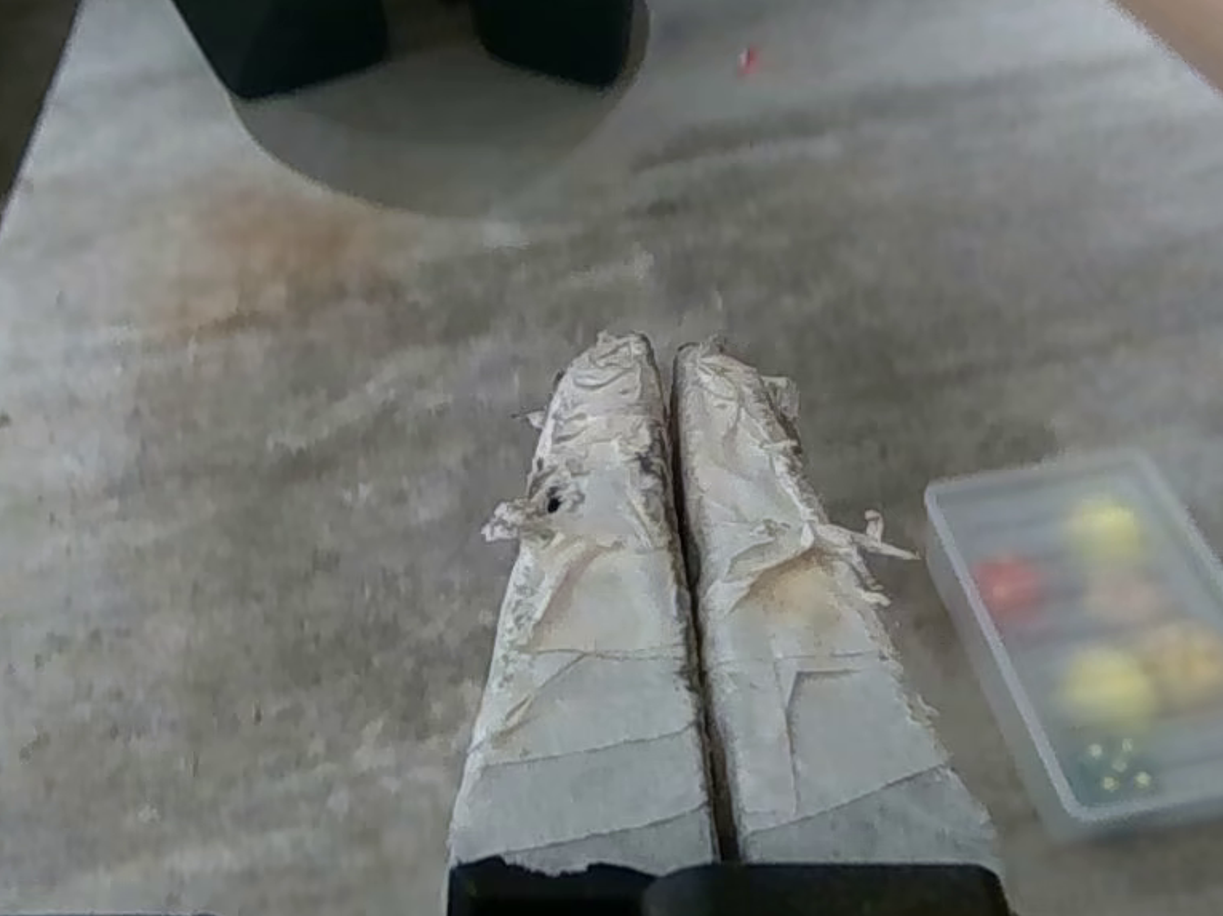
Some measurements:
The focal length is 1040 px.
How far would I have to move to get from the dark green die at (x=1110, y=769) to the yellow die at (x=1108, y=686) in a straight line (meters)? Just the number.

0.060

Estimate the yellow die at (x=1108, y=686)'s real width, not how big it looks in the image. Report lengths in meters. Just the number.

0.063

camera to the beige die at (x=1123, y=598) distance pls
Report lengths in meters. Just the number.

0.754

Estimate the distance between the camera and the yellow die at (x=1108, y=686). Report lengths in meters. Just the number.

0.713

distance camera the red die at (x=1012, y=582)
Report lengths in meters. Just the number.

0.770

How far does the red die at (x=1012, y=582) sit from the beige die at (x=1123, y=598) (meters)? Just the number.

0.077

